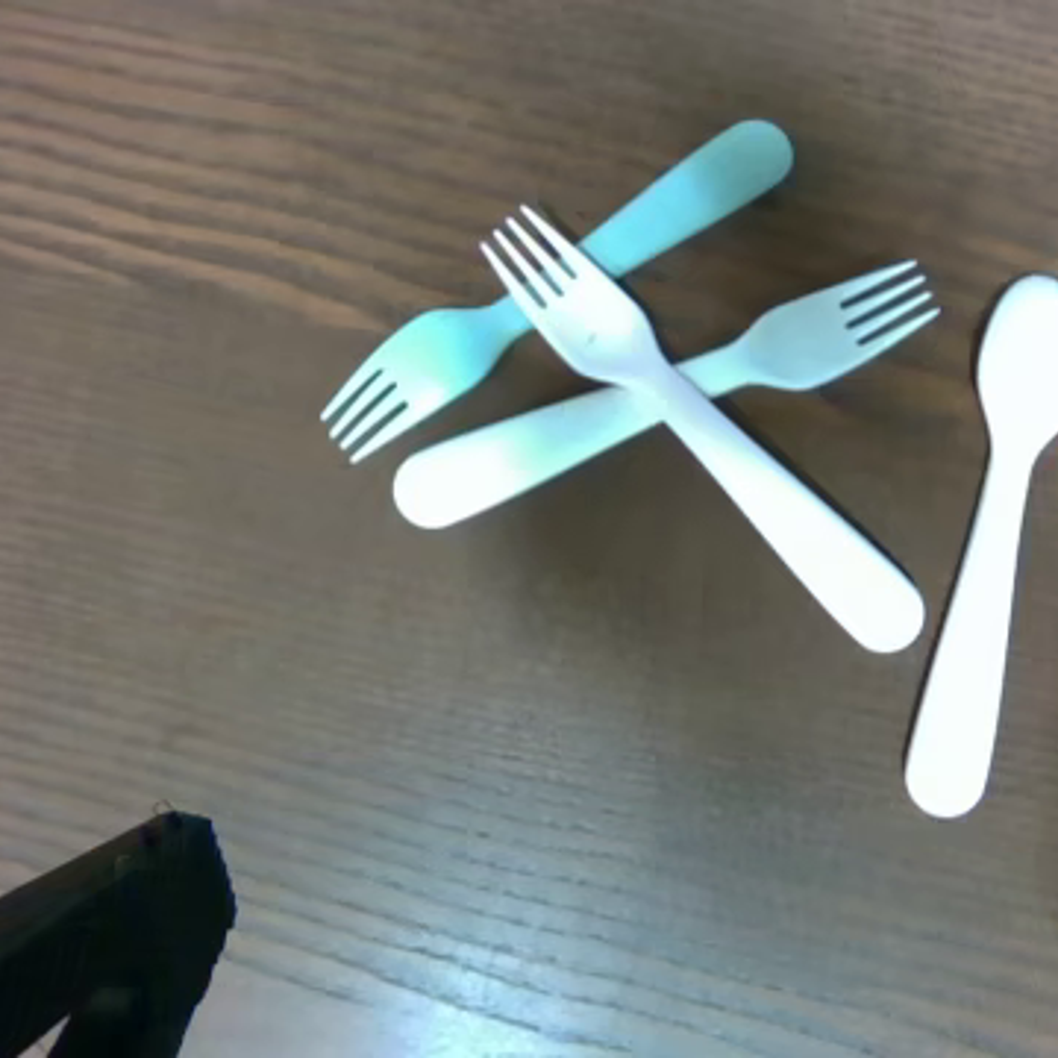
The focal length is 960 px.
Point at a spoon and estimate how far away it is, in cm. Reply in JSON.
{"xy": [1038, 342], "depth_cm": 28.1}
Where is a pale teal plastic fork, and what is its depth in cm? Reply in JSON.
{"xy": [442, 351], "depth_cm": 26.8}
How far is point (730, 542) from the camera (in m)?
0.271
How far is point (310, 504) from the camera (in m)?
0.268
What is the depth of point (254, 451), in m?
0.270
